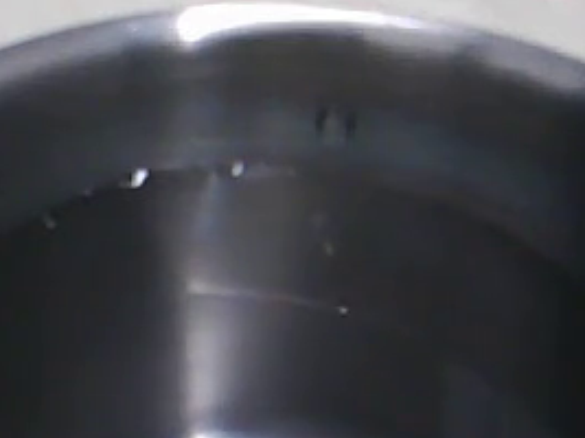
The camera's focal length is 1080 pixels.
**Question:** Along the viewing direction, how far away is the spot at [18, 3]? Write numbers in words.
**Answer:** Thirty centimetres

**Question:** What depth would a depth sensor at the camera report for the spot at [110, 16]? Write numbers in words.
**Answer:** Thirty centimetres

**Question:** What's the depth to the spot at [371, 1]? Write numbers in words.
**Answer:** Thirty-two centimetres

**Question:** Guess how far the spot at [58, 22] is from the lens. Write numbers in words.
**Answer:** Twenty-nine centimetres

**Question:** Estimate, in the real 3D scene, the distance from the spot at [18, 3] to the spot at [58, 22]. Write numbers in words.
**Answer:** Two centimetres

